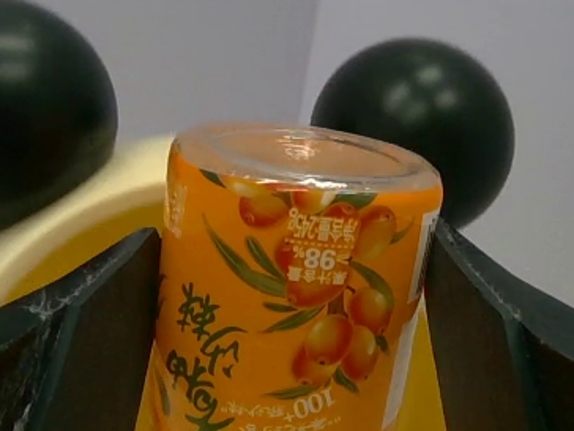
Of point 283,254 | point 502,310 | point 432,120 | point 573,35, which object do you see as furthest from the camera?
point 573,35

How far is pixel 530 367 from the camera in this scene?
0.08 metres

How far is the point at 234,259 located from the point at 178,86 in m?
0.45

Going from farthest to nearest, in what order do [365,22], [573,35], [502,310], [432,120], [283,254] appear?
[365,22] > [573,35] > [432,120] > [283,254] > [502,310]

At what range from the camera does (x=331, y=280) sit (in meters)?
0.12

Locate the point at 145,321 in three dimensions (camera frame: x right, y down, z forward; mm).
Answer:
(-30, 22, 138)

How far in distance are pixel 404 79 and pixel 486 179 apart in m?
0.05

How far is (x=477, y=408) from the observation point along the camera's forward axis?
10.5 centimetres

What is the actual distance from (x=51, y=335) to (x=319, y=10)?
1.717 feet

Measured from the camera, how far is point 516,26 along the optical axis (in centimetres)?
39.1

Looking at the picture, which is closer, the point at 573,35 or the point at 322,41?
the point at 573,35

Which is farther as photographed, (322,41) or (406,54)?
(322,41)

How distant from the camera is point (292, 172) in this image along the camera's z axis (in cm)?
11.8

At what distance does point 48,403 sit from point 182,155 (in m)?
0.05

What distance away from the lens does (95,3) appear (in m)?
0.47

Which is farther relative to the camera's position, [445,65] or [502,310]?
[445,65]

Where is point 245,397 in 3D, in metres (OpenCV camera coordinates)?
(-0.008, 0.036, 0.128)

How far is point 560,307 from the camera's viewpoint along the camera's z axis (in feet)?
0.31

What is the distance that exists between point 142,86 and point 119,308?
16.94 inches

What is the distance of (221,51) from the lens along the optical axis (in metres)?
0.54

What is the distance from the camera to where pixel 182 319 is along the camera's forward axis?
0.419ft

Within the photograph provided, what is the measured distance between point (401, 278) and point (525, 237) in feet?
1.05

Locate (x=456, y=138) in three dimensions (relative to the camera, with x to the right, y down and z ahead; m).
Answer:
(0.058, -0.026, 0.208)
